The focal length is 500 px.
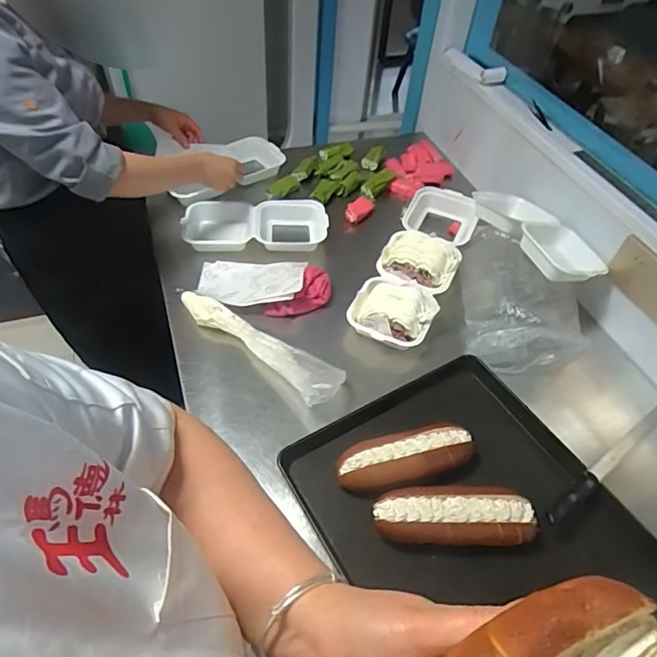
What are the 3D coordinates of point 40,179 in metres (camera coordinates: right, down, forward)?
(-0.426, -0.220, 0.740)

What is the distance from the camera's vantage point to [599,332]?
0.928m

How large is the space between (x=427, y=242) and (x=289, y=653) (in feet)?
2.534

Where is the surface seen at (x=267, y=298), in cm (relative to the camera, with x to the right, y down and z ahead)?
(-10.7, -5.3, 88.6)

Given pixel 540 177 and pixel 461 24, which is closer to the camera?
pixel 461 24

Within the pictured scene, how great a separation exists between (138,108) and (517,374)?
0.812 metres

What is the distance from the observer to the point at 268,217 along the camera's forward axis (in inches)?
39.58

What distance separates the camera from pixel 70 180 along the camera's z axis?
2.400 ft

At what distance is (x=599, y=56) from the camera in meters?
1.941

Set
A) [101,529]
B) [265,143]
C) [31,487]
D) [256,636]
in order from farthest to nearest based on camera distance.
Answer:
[265,143], [256,636], [101,529], [31,487]

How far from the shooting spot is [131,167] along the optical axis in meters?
0.718

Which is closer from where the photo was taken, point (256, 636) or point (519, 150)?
point (256, 636)

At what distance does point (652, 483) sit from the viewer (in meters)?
0.860

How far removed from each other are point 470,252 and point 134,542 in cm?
84.6

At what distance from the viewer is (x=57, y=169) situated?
71.5 centimetres

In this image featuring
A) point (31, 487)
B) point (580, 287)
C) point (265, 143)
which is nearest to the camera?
point (31, 487)

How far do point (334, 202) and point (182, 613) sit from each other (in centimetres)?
89.9

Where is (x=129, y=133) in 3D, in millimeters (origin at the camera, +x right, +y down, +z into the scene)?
(-375, -368, 945)

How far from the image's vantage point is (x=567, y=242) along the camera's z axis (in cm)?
93.4

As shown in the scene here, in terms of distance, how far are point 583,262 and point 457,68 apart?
1.853ft

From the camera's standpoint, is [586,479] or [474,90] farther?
[474,90]

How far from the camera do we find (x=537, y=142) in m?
1.135

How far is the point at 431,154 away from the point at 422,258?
368 millimetres
